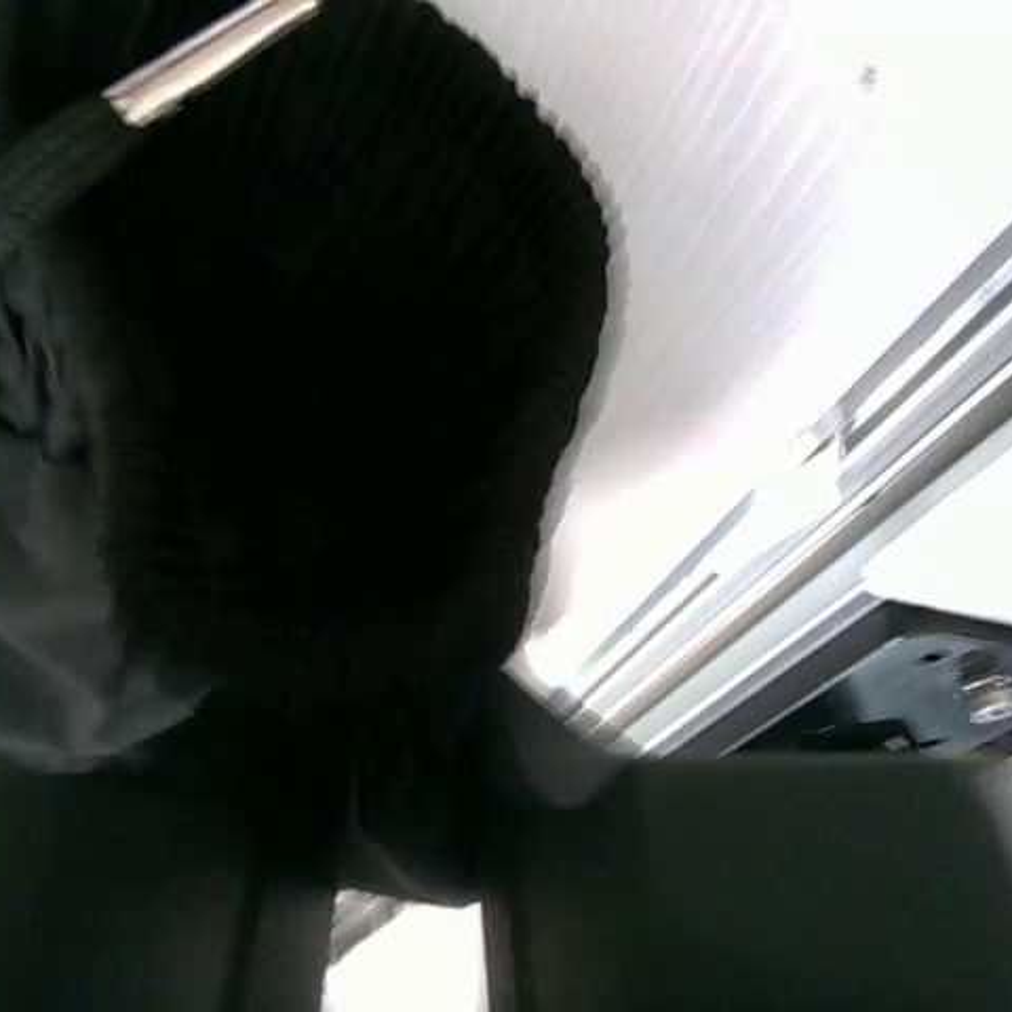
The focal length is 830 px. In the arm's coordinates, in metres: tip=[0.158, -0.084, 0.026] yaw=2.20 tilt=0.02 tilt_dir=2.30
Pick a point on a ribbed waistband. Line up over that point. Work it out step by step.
Ribbed waistband: at (386, 317)
Where the gripper would land: (414, 512)
Gap right in the picture ~ -0.003 m
Gap up in the picture ~ 0.049 m
Picture right, in the arm's axes = (cos(yaw), sin(yaw)) = (cos(2.20), sin(2.20)) = (-0.589, 0.808)
Picture up, in the arm's axes = (-sin(yaw), cos(yaw)) = (-0.808, -0.589)
Move = gap right * picture right + gap up * picture up = -0.003 * (-0.589, 0.808) + 0.049 * (-0.808, -0.589) = (-0.038, -0.031) m
Goal = tip + move = (0.158, -0.084) + (-0.038, -0.031) = (0.120, -0.115) m
Length of the move = sqrt((-0.038)**2 + (-0.031)**2) = 0.049 m
Lined up to begin with (within 0.02 m)? 0.049 >= 0.02, so no
